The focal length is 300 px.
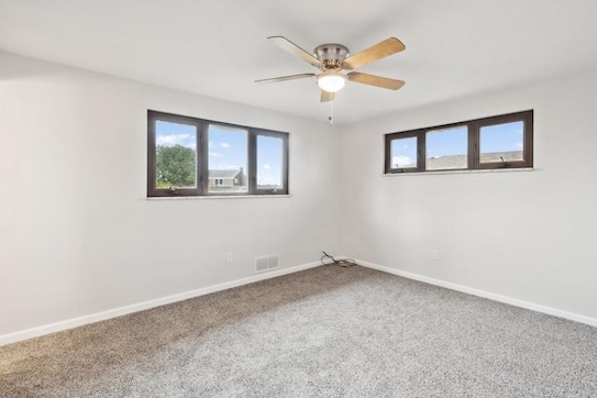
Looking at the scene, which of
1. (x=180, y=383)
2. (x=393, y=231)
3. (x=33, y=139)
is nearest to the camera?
(x=180, y=383)

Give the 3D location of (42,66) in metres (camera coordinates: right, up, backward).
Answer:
(-2.10, 1.10, -2.55)

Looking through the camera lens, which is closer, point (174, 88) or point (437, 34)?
point (437, 34)

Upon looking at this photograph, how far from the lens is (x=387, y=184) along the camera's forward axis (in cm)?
424

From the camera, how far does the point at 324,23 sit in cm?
187

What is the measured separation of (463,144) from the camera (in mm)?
3510

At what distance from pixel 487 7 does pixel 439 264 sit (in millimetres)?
2854

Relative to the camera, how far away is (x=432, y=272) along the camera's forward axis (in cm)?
374

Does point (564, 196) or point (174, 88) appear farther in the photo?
point (174, 88)

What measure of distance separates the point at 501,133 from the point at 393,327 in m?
2.38

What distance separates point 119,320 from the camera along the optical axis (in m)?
2.87

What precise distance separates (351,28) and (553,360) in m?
2.67

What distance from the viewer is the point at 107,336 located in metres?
2.56

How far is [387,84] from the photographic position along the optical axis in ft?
7.48

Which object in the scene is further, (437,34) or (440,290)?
(440,290)

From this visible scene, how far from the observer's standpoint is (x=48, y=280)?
2.64m

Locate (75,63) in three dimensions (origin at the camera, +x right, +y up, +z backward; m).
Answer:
(-1.88, 1.15, -2.60)

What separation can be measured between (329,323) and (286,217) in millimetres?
1821

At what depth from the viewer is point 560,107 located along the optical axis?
106 inches

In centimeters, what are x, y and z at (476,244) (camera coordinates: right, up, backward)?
(202, -51, -333)

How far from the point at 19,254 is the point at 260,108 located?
2.73 m

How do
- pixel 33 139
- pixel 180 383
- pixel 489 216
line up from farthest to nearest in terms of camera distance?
pixel 489 216 → pixel 33 139 → pixel 180 383

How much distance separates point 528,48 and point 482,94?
3.55ft
